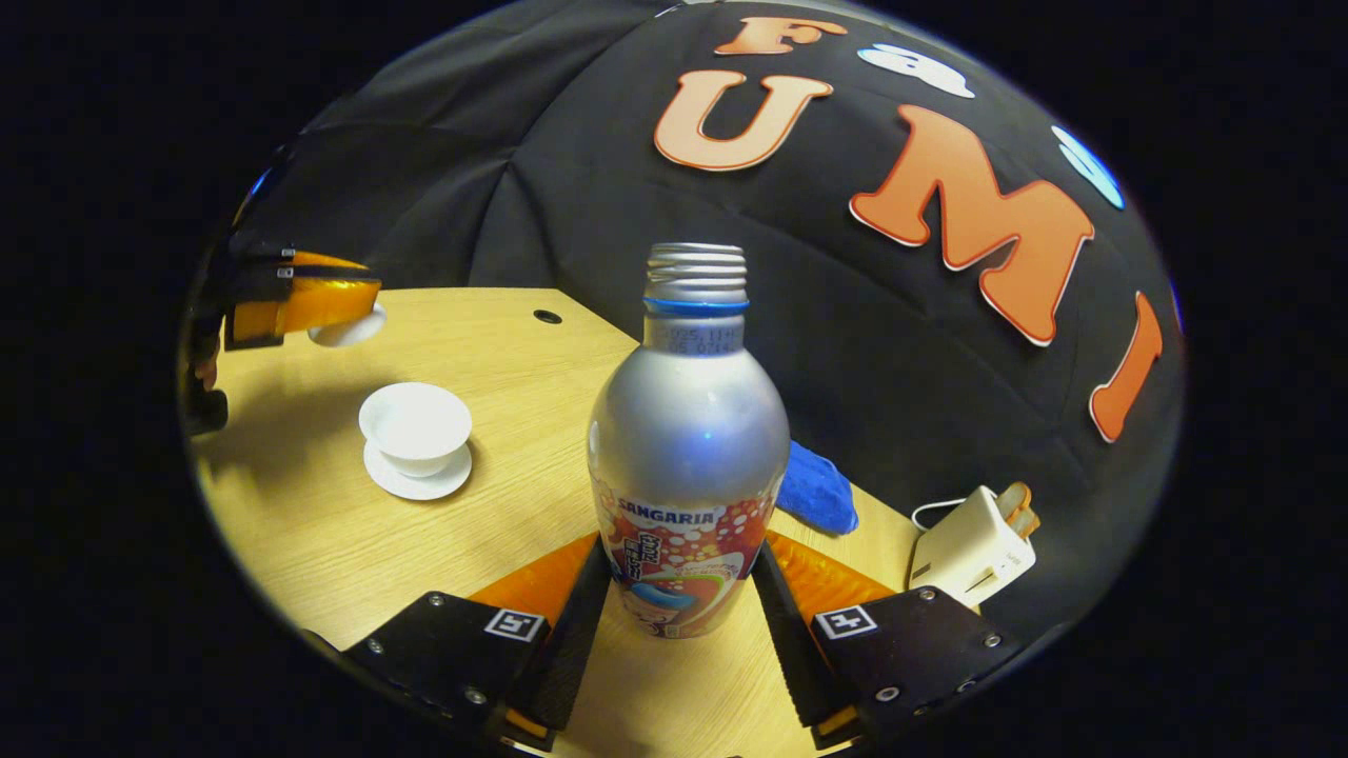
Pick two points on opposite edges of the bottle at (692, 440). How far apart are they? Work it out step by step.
Real span ≈ 5.3 cm
Edges: (588, 440), (789, 440)
Apparent span = 789 - 588 = 201 px
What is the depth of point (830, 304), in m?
0.39
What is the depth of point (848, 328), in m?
0.39
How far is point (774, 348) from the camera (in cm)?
45.0
